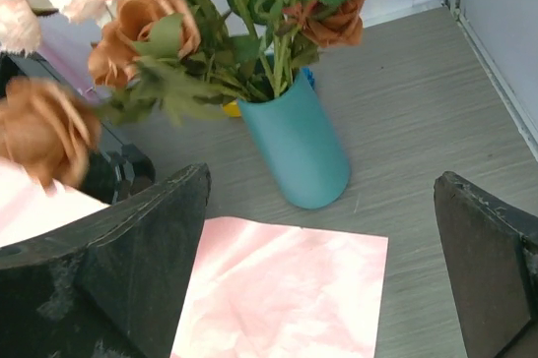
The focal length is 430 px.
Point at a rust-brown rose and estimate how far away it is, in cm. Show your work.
Position in the image: (38, 131)
Endpoints: (23, 166), (66, 89)
Apparent size = √((66 - 23)² + (166 - 89)²) = 88 px
Actual size ≈ 3.6 cm
Distance = focal length × actual size / apparent size = 430 × 3.6 / 88 = 17.6 cm
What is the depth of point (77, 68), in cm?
71.0
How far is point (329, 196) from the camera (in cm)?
54.4
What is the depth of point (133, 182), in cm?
42.7
